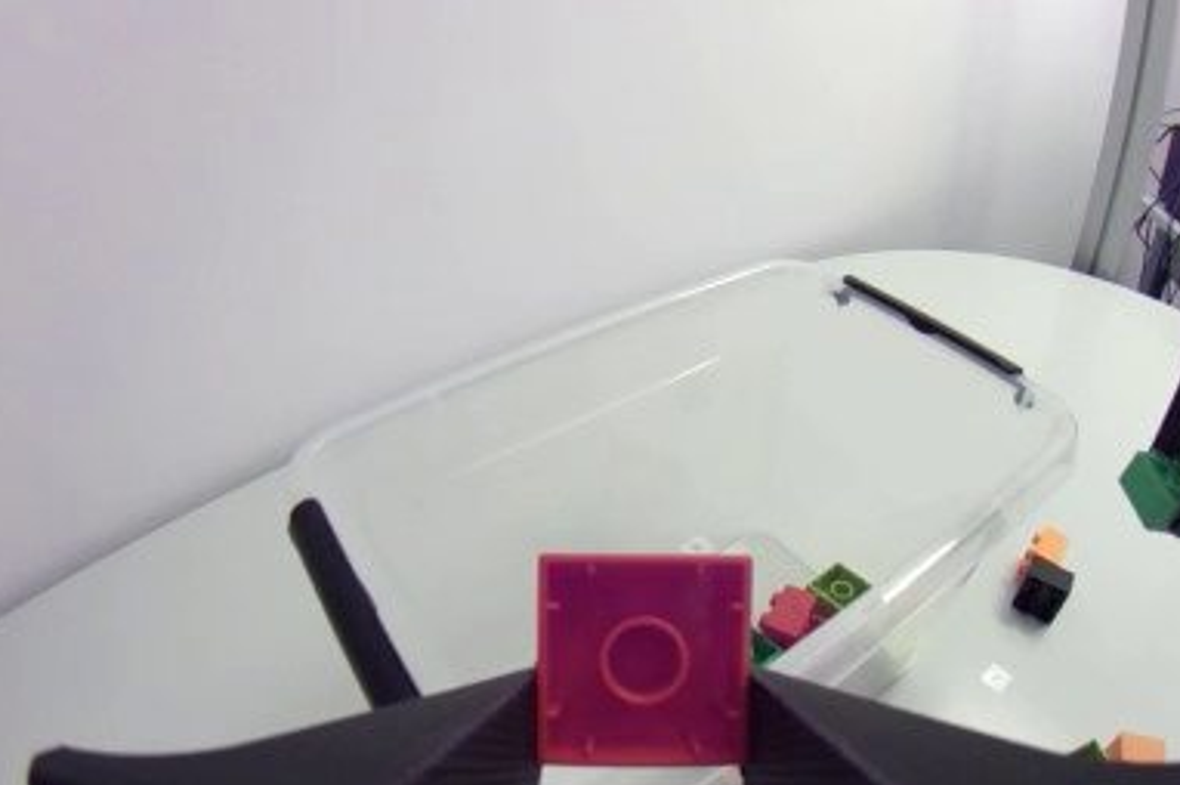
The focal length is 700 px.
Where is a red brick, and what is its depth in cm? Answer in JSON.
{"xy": [647, 656], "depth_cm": 10.3}
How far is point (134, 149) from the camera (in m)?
0.33
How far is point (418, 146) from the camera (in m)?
0.46
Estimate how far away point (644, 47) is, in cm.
51.4
